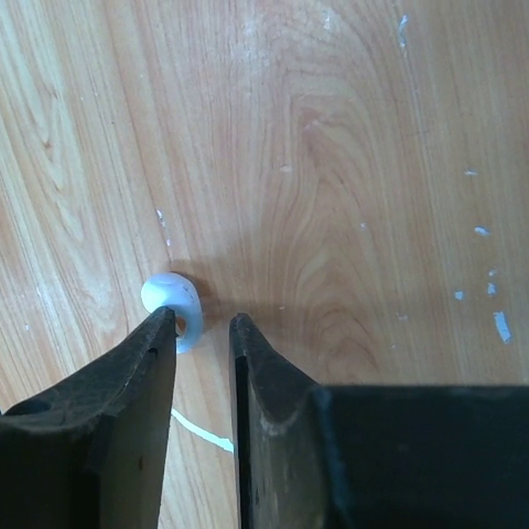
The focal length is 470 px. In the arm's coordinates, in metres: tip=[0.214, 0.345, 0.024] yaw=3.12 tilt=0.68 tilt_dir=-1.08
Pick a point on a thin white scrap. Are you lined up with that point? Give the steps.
Thin white scrap: pixel (219, 441)
Spot straight below the gripper: (213, 307)
Offset right in the image ≈ 0.001 m
Offset up in the image ≈ -0.054 m
Image right, in the arm's axes = (cos(yaw), sin(yaw)) = (cos(3.12), sin(3.12)) = (-1.000, 0.022)
Image up, in the arm's axes = (-sin(yaw), cos(yaw)) = (-0.022, -1.000)
Move = offset right × image right + offset up × image up = 0.001 × (-1.000, 0.022) + (-0.054) × (-0.022, -1.000) = (0.000, 0.054) m
Goal = tip + move = (0.214, 0.345) + (0.000, 0.054) = (0.214, 0.399) m
Distance to move = √(0.000² + 0.054²) = 0.054 m
Lined up (within 0.02 m)? 0.054 ≥ 0.02, so no
